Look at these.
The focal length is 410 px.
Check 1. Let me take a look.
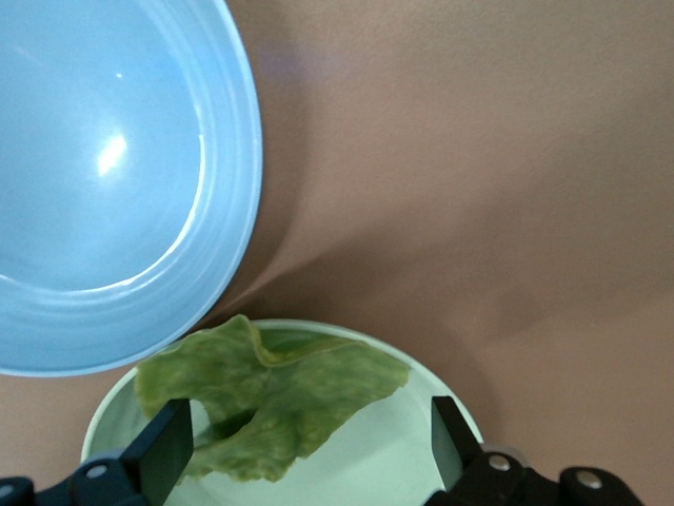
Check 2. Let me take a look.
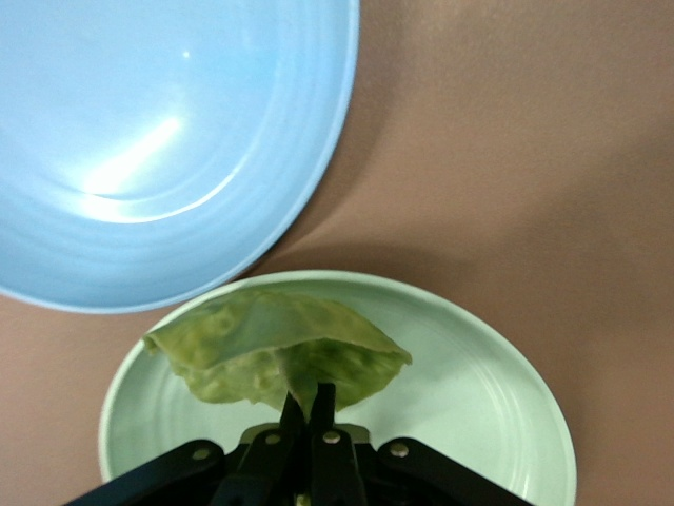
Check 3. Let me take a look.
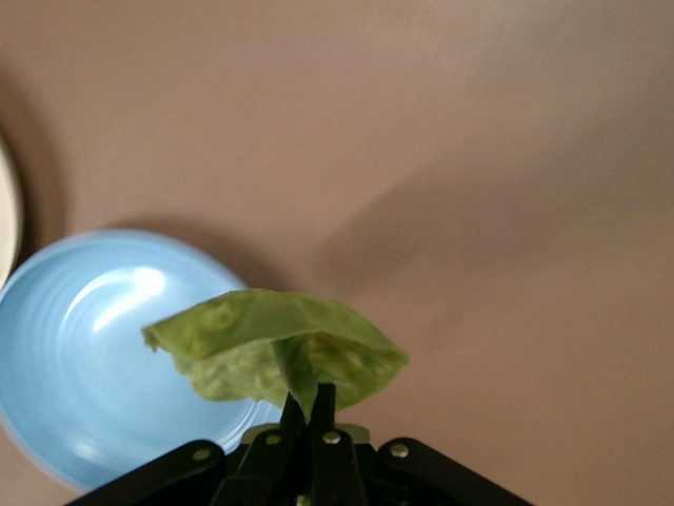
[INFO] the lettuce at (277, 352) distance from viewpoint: 0.14 metres
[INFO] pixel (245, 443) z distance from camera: 0.12 metres
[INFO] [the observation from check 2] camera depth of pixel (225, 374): 0.15 metres
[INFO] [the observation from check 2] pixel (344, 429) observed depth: 0.13 metres
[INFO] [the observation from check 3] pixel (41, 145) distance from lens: 0.25 metres
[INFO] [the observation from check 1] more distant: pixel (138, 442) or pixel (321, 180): pixel (321, 180)
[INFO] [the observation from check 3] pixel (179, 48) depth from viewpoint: 0.24 metres
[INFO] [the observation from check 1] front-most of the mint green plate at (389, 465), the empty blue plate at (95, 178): the empty blue plate
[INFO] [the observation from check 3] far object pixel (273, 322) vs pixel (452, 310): pixel (452, 310)
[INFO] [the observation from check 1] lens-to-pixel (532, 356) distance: 0.20 metres
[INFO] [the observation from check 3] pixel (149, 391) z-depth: 0.29 metres
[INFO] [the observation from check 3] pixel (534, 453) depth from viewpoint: 0.29 metres
